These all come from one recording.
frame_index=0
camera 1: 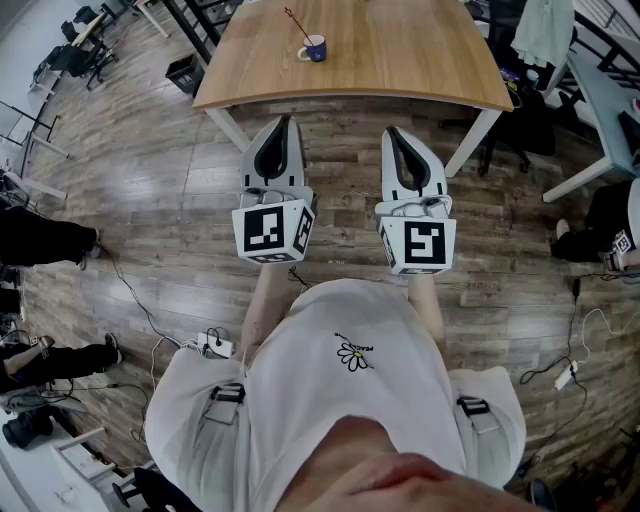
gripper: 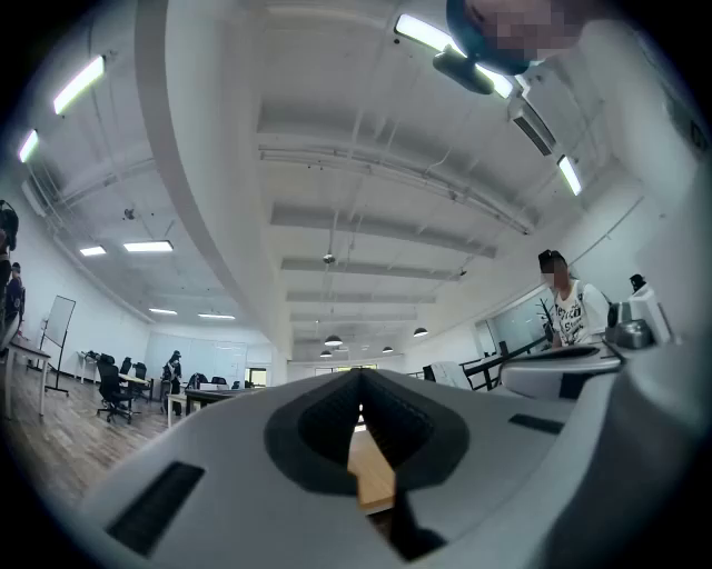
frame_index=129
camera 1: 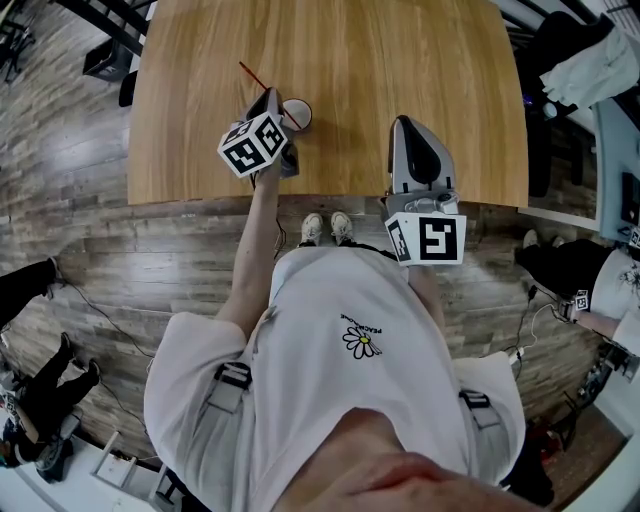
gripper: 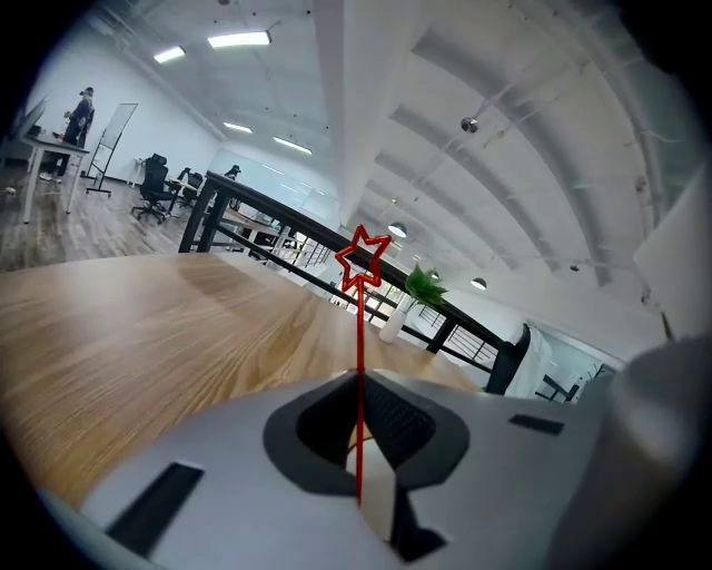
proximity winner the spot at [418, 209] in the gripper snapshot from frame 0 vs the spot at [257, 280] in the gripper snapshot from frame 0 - the spot at [257, 280] in the gripper snapshot from frame 0
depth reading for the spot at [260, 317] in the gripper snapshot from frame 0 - 2.53m
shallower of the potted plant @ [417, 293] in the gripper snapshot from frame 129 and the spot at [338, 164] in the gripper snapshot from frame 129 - the potted plant @ [417, 293] in the gripper snapshot from frame 129
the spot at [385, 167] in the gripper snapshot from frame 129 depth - 3.63m
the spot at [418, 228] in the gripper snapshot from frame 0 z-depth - 3.13m
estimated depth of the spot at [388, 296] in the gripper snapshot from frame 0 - 5.64m
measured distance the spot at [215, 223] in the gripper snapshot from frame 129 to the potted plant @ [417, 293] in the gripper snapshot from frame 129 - 0.99m
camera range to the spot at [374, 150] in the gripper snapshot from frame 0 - 1.68m
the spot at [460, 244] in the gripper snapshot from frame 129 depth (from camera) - 5.17m
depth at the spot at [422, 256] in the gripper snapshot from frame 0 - 4.01m
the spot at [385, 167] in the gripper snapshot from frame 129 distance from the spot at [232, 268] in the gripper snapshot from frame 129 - 4.40m
